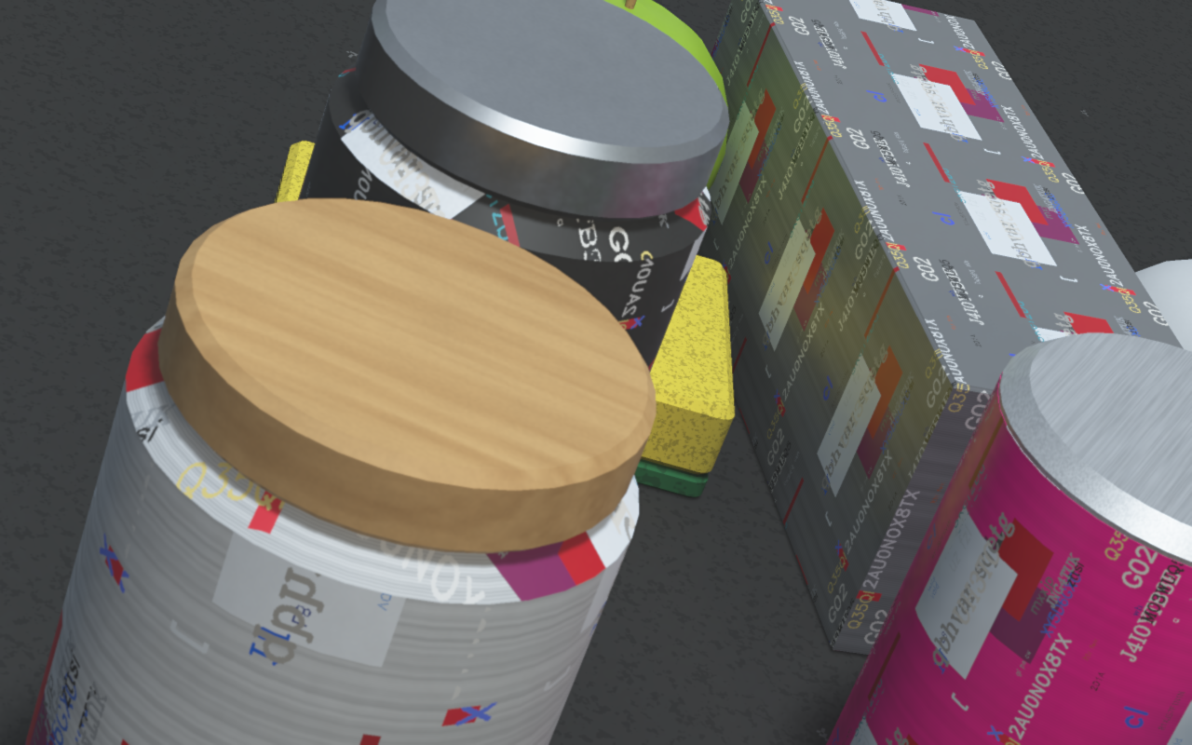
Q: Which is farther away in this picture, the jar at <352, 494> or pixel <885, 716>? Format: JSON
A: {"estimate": "pixel <885, 716>"}
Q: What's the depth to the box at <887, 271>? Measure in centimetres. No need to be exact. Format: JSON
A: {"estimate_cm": 60}
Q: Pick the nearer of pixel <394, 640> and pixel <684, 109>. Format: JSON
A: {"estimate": "pixel <394, 640>"}
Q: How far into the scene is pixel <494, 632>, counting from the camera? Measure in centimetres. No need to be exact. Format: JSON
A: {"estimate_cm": 39}
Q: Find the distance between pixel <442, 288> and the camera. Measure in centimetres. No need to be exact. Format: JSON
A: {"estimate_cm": 41}
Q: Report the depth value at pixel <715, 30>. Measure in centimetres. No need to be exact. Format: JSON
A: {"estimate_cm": 86}
